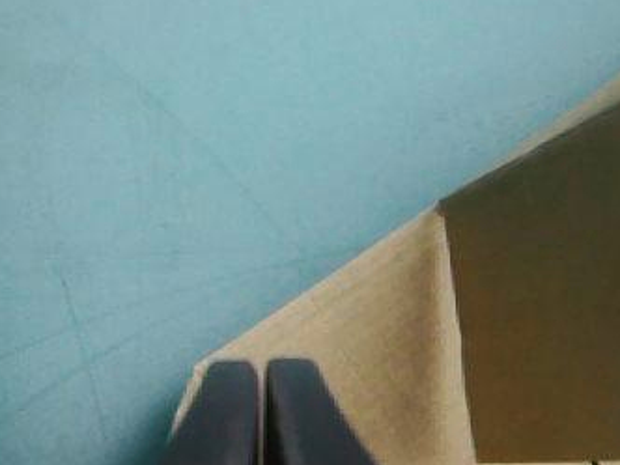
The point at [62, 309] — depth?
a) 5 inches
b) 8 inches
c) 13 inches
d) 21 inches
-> c
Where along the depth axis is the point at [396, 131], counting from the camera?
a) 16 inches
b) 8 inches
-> a
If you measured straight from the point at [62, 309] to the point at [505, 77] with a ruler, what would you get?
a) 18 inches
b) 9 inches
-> b
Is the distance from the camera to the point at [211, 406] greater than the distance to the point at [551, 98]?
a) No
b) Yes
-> a
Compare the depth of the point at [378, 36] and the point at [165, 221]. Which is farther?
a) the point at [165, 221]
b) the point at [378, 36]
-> b
